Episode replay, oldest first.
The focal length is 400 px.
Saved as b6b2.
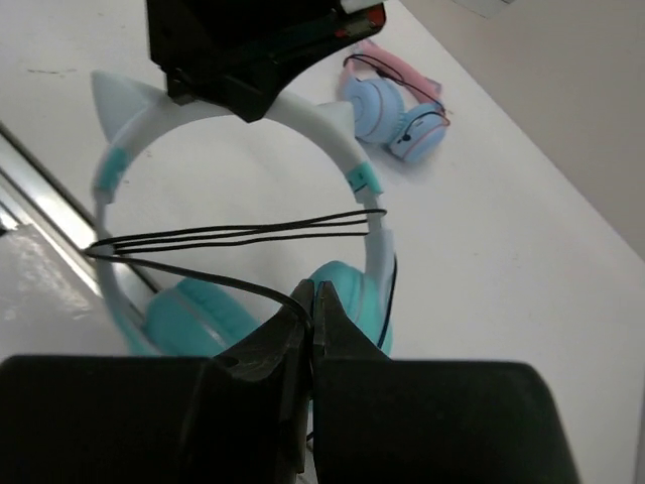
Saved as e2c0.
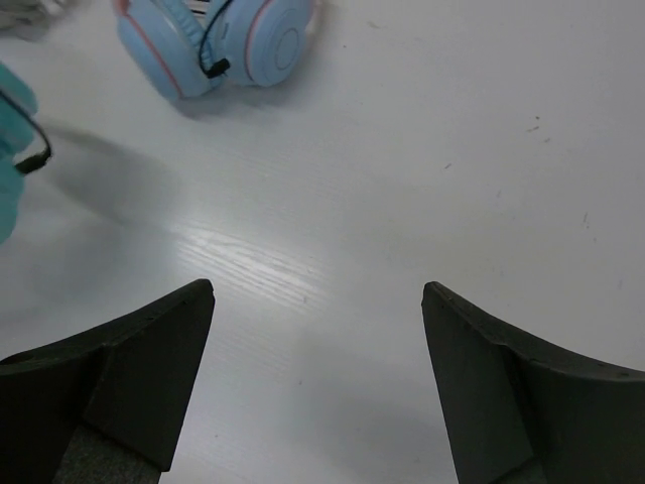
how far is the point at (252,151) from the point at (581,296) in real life 0.289 m
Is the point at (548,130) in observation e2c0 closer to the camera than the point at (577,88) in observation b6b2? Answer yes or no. Yes
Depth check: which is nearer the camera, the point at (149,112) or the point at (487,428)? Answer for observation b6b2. The point at (487,428)
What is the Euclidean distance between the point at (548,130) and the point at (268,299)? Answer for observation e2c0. 0.273 m
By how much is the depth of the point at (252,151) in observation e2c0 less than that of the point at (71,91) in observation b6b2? 0.054 m
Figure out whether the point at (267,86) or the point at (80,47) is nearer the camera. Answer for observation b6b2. The point at (267,86)
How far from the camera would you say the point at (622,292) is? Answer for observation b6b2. 0.699 m
